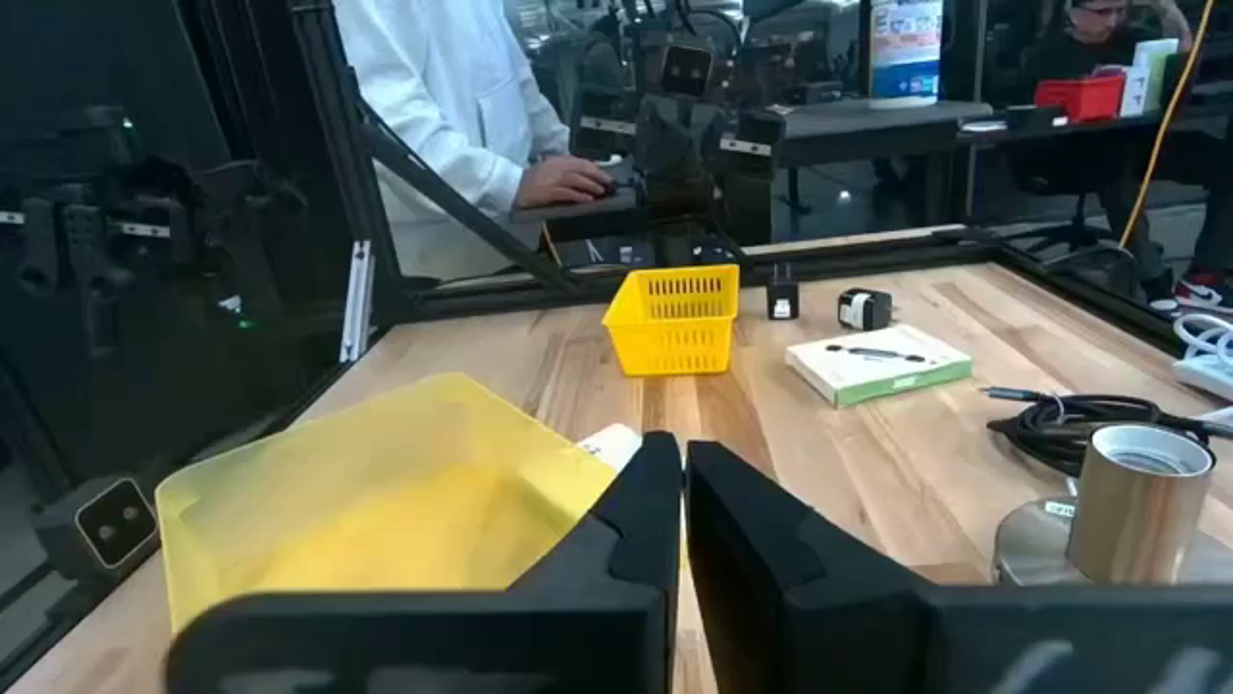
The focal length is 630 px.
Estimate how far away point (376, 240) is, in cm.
74.8
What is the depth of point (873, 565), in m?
0.061
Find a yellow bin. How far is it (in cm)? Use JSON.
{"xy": [679, 301], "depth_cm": 65.7}
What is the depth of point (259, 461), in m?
0.382
